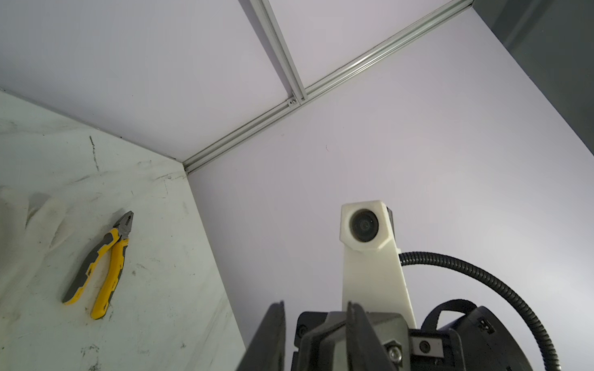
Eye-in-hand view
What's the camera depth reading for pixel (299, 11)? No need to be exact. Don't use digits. fifty-three centimetres
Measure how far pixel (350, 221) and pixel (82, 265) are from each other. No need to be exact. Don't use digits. forty centimetres
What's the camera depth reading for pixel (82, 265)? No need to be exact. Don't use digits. forty-one centimetres
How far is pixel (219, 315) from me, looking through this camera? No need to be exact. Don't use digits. sixty-four centimetres
